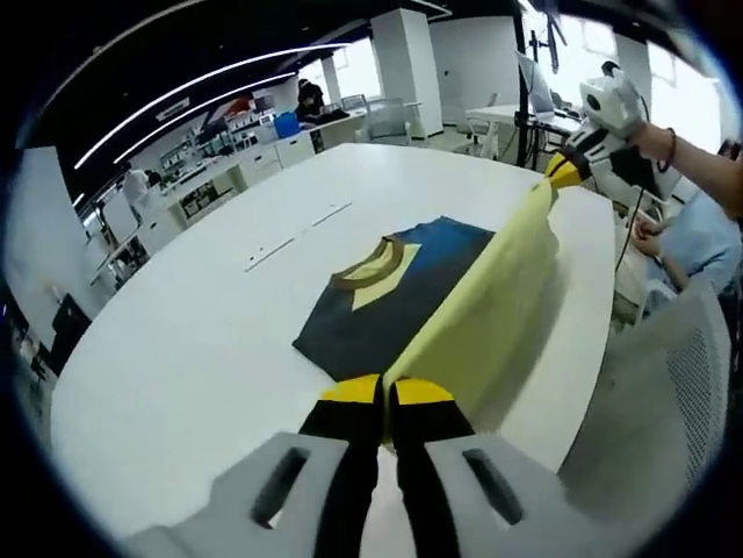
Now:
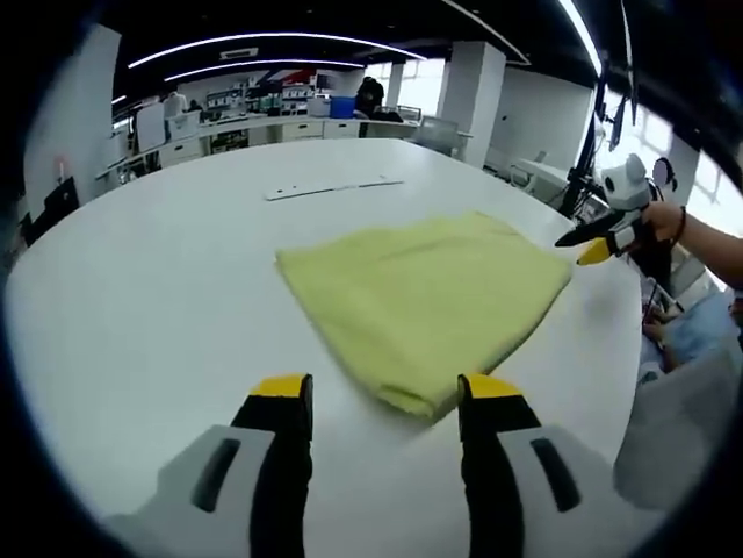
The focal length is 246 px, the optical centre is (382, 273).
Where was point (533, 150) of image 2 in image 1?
[483, 96]
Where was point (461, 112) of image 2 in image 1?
[402, 83]
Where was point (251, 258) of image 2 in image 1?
[250, 332]
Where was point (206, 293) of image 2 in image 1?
[230, 371]
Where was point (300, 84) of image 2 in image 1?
[242, 112]
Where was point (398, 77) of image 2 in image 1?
[331, 70]
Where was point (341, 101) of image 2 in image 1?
[284, 120]
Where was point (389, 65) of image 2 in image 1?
[318, 62]
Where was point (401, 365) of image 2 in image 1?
hidden
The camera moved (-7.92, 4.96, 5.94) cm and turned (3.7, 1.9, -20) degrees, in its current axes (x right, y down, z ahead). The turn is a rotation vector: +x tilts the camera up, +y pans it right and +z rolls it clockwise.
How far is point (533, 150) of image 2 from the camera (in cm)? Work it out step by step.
Same point in image 1: (483, 96)
Lens distortion: too large to triangulate
Depth by eye ≈ 374.1 cm
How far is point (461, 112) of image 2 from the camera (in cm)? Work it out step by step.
Same point in image 1: (402, 83)
Lens distortion: too large to triangulate
Depth by eye ≈ 358.6 cm
